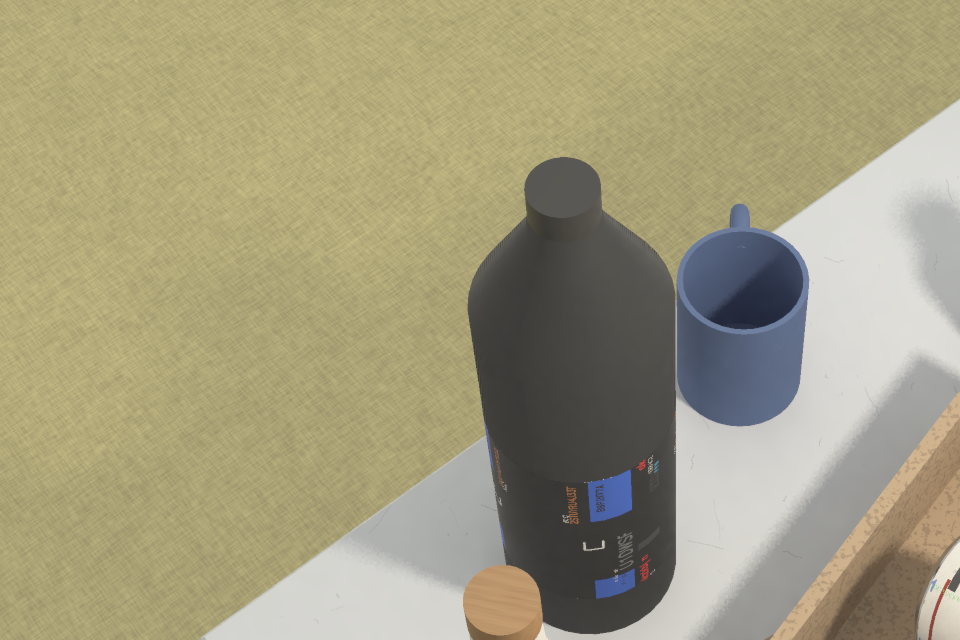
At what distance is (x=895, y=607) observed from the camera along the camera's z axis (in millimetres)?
1014

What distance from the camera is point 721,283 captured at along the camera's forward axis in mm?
1083

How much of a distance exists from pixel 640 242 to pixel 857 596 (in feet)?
0.858

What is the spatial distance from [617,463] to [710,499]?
186 millimetres

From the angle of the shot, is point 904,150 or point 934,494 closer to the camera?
point 934,494

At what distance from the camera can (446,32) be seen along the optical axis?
2.067 meters

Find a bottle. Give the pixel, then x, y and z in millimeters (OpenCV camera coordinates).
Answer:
[580, 402], at (42, 34, 840)

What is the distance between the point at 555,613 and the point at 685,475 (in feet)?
0.366

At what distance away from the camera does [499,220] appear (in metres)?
1.927

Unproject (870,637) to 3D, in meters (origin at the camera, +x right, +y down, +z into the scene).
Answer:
(0.194, 0.158, 1.006)

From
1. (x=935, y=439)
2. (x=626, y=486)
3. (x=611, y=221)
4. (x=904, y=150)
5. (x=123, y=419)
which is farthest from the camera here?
(x=123, y=419)

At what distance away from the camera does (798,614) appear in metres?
0.938

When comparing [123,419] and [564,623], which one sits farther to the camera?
[123,419]

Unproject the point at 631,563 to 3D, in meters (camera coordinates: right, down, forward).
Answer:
(0.072, 0.116, 0.970)

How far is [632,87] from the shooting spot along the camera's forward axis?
2006 mm

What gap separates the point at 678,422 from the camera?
1.088 meters

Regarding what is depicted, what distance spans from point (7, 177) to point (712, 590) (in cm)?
117.1

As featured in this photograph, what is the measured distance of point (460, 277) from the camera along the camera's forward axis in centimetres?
189.3
